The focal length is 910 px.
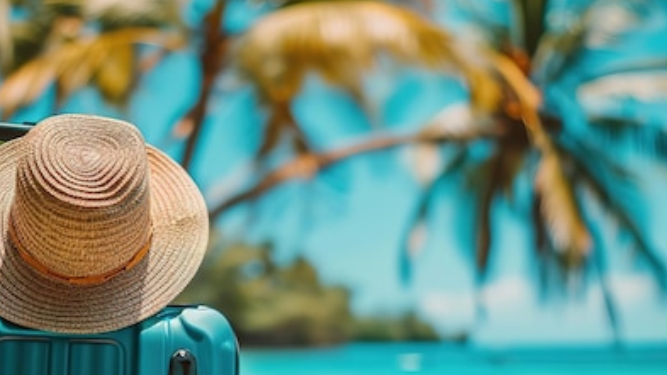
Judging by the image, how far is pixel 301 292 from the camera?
37.3 metres

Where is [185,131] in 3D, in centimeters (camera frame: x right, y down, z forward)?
(-156, -59, 961)

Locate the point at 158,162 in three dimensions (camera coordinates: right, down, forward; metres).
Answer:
(-0.39, -0.06, 2.00)

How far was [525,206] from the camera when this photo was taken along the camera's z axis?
11786 mm

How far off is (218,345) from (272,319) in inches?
1373

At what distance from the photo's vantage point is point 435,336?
135 feet

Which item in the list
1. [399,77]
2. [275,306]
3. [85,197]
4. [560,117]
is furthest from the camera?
[275,306]

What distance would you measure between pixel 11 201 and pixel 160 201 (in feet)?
1.00

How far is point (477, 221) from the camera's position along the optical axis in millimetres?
12020

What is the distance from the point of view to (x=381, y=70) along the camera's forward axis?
8442mm

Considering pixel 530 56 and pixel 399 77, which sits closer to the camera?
pixel 399 77

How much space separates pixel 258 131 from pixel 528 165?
3265 mm

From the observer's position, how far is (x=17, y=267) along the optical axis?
173cm

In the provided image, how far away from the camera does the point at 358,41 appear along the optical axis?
8051 millimetres

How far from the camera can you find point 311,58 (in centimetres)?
813

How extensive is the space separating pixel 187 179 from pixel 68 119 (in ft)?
0.96

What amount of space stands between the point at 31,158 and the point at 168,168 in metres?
0.35

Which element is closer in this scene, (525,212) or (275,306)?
(525,212)

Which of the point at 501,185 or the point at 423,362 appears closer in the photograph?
the point at 501,185

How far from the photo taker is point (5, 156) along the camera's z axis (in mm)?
1876

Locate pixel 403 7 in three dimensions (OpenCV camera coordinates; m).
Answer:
(0.66, -1.72, 8.84)

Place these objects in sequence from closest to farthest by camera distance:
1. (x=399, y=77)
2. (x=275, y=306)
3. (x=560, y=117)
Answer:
1. (x=399, y=77)
2. (x=560, y=117)
3. (x=275, y=306)

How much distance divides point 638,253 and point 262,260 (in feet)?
81.0
